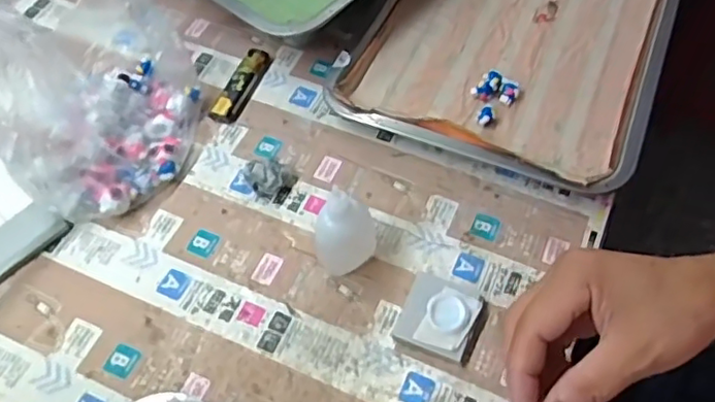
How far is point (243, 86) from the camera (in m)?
0.550
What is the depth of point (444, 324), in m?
0.426
